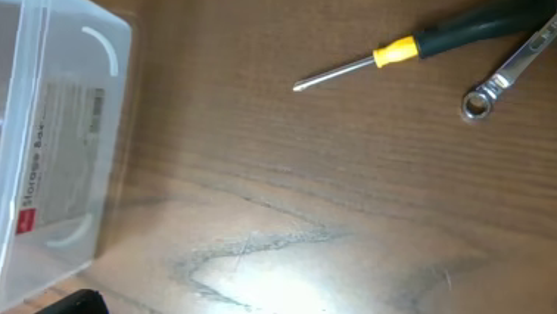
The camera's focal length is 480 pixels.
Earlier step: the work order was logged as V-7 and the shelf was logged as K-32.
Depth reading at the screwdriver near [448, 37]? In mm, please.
248 mm
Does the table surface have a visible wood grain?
Yes, it does.
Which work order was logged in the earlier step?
The work order was logged as V-7.
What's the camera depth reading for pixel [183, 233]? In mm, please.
307 mm
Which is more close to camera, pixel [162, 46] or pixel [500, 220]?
pixel [500, 220]
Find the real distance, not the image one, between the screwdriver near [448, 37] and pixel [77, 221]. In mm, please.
236 mm
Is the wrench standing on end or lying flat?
The wrench is lying flat.
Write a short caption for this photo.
A screwdriver and a metal wrench lie on a brown table near a translucent plastic storage box.
